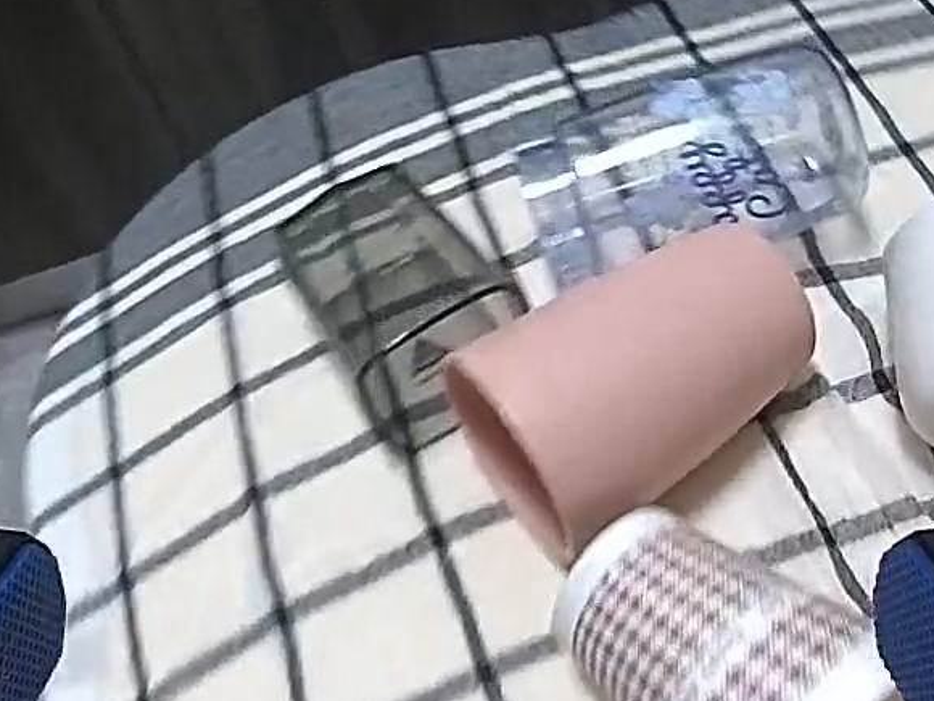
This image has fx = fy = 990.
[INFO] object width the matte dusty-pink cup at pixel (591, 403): 0.065 m
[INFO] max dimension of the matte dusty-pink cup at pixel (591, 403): 0.120 m
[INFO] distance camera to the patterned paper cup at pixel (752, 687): 0.207 m
